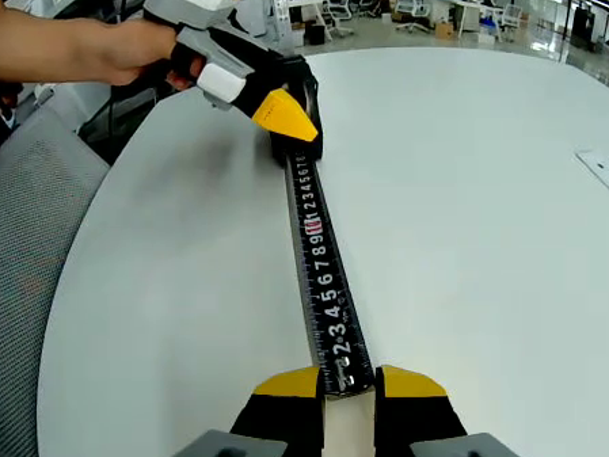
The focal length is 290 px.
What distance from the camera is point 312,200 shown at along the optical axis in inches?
7.47

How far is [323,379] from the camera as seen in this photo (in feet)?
0.319

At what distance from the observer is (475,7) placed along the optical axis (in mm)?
2949

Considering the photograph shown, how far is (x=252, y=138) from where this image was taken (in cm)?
29.6

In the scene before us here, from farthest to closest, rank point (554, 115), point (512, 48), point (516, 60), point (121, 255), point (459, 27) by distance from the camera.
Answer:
point (459, 27) > point (512, 48) > point (516, 60) > point (554, 115) > point (121, 255)

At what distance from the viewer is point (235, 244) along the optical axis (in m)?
0.200

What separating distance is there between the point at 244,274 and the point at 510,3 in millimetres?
5631

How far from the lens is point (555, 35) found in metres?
2.537

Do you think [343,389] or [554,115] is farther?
[554,115]

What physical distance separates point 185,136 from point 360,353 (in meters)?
0.337

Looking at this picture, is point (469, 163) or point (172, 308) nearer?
point (172, 308)

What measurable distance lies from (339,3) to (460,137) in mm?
5009

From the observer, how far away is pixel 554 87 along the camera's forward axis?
1.111 feet

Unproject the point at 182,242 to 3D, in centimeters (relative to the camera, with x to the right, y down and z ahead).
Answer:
(-9.6, 1.1, 21.1)

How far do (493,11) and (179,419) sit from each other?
555.4 cm

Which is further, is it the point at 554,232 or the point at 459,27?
the point at 459,27

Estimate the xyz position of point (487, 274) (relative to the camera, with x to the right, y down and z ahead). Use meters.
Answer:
(0.111, 0.029, 0.149)

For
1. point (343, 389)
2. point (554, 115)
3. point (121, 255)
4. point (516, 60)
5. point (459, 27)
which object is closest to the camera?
point (343, 389)

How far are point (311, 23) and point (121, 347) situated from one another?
435.5 cm

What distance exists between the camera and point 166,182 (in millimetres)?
274

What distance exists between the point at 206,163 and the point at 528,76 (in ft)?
1.902

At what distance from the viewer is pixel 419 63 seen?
413 mm

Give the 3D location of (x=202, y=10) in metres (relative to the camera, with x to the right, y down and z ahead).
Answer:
(-0.083, -0.157, 0.157)
